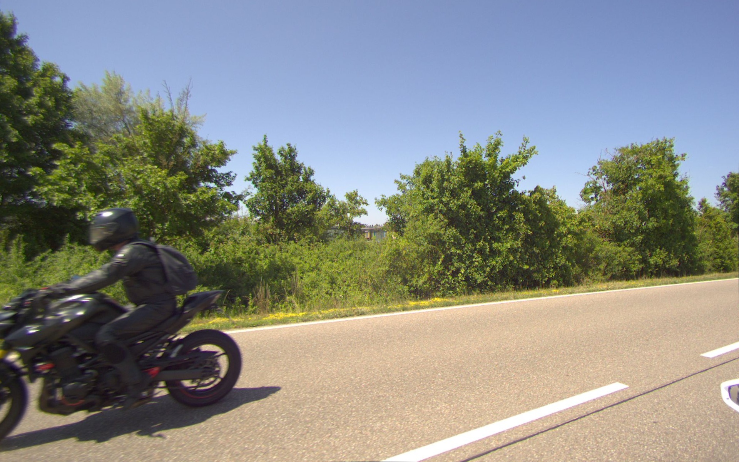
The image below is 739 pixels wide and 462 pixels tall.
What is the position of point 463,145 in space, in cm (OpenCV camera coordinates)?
(288, -267, 1196)

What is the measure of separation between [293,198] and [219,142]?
209 inches

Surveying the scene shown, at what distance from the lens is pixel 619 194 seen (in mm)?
17004

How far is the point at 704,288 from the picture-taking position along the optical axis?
11.4m

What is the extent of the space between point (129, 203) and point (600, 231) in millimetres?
18722

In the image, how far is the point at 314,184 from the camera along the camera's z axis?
16768 millimetres

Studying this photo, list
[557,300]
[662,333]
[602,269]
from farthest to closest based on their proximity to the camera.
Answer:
1. [602,269]
2. [557,300]
3. [662,333]

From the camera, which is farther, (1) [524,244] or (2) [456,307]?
(1) [524,244]

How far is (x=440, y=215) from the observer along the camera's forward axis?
1194cm

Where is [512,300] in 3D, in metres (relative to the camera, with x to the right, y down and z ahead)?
(3.21, 1.45, 8.67)

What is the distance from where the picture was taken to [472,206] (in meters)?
11.7

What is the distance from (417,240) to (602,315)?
5.44 metres

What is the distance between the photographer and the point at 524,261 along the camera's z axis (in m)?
12.9

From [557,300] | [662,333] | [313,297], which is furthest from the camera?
[557,300]

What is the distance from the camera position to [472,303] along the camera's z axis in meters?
8.16

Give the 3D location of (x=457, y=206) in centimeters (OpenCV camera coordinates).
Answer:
(268, -84, 1202)

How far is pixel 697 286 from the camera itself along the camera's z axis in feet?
38.3

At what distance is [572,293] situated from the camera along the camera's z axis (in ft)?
32.3

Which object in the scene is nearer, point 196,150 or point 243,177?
point 196,150

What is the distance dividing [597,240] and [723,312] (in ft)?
35.0

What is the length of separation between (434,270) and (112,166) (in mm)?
8709

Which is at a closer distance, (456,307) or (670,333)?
(670,333)

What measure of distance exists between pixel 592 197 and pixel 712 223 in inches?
292
